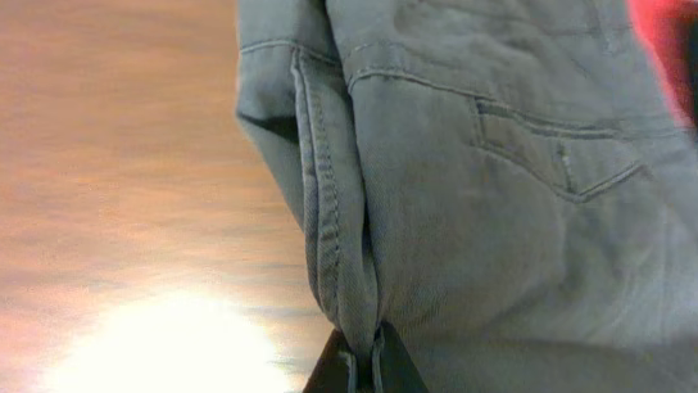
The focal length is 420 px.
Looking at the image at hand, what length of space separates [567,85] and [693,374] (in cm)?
17.3

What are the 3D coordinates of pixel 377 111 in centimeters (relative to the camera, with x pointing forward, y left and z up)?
(21.5, -1.5, 4.4)

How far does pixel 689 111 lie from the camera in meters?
0.25

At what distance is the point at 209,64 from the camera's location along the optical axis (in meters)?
0.25

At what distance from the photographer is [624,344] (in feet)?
0.70

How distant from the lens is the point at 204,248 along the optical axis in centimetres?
24.7

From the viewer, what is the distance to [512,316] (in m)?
0.21

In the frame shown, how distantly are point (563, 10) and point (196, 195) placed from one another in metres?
0.24

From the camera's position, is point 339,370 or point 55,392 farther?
point 55,392

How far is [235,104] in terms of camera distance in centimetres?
24.8

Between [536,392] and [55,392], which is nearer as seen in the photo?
[536,392]

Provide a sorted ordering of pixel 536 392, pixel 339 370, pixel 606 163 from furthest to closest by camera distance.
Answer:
pixel 606 163 > pixel 536 392 > pixel 339 370

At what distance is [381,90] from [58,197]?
19.3cm

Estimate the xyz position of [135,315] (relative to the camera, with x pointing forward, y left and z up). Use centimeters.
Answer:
(24.3, 12.4, -6.9)

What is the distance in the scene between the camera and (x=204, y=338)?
24.6 cm

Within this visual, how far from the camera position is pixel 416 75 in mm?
225

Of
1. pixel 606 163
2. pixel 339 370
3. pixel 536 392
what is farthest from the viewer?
pixel 606 163

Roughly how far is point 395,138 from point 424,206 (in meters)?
0.04

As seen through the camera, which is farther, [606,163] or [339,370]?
[606,163]

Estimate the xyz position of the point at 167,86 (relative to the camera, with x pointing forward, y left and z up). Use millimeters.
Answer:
(247, 106, 64)

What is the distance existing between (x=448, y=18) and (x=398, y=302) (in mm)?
163

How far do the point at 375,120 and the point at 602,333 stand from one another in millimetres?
164

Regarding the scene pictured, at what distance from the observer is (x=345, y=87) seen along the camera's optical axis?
226 millimetres
